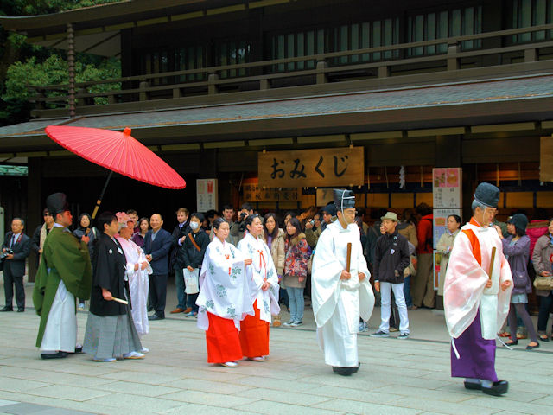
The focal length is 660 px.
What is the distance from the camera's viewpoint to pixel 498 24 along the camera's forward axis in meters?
12.4

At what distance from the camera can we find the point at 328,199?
13.4 metres

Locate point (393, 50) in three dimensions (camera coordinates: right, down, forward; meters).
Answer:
(2.37, -3.18, 13.43)

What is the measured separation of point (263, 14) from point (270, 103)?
9.32ft

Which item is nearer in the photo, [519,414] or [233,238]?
[519,414]

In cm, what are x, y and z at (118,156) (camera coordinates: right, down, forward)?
(-164, -53, 688)

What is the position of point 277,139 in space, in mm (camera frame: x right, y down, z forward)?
(25, -1292, 12617)

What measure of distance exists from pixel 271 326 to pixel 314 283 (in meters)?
3.50

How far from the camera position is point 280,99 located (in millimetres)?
13719

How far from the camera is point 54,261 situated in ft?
25.6

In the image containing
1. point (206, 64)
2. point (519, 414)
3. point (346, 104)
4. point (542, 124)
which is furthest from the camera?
point (206, 64)

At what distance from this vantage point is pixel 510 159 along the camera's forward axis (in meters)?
10.8

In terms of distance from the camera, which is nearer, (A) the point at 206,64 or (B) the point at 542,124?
(B) the point at 542,124

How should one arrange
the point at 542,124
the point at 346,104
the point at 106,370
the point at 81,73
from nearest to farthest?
the point at 106,370 → the point at 542,124 → the point at 346,104 → the point at 81,73

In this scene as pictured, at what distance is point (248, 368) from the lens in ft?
23.4

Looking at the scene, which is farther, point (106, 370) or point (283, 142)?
point (283, 142)

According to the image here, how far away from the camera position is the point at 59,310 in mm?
7777

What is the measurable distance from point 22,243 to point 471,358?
8813 millimetres

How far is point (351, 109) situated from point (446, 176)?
1.97 m

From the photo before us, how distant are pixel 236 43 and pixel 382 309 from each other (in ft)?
28.8

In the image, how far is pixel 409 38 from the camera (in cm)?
1352

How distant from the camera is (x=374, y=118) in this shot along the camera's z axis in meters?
10.4

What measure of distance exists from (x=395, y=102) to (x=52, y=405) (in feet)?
24.4
